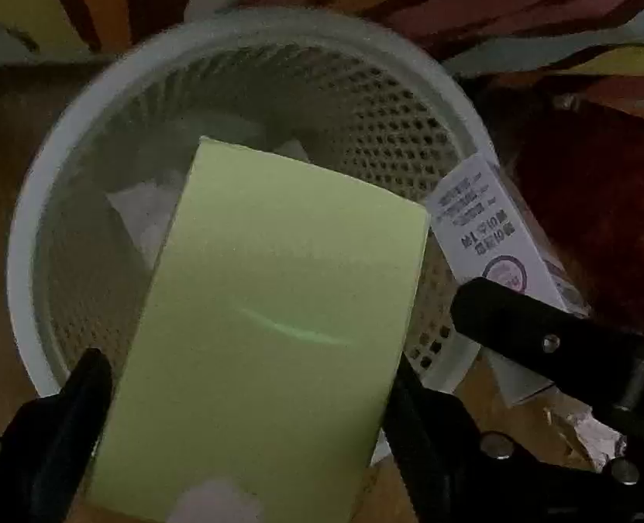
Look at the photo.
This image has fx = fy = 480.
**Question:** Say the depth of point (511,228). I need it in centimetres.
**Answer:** 13.9 cm

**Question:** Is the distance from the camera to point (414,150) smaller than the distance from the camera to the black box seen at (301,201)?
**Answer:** I don't see the black box anywhere in the frame.

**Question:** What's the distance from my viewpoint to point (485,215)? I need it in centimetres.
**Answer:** 14.4 cm

